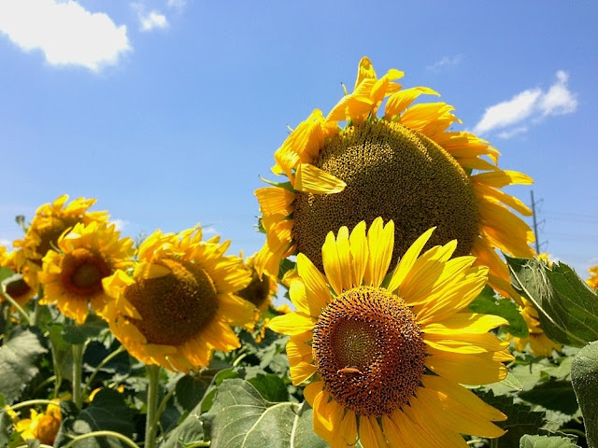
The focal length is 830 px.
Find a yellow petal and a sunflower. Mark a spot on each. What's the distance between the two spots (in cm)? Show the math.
Yellow petal: at (379, 251), depth ≈ 64.4 cm
Sunflower: at (391, 181), depth ≈ 69.4 cm
Difference in the image plane ≈ 5.9 cm
Depth difference = 69.4 - 64.4 = 5.0 cm
Total distance = √(difference in the image plane² + depth difference²) = √(5.9² + 5.0²) = 7.7 cm
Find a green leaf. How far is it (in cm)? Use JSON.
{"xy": [558, 301], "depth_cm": 65.5}
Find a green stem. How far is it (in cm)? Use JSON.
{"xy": [78, 374], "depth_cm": 159.7}
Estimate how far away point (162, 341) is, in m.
1.212
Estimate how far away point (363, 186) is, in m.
0.691
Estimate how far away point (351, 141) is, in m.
0.722
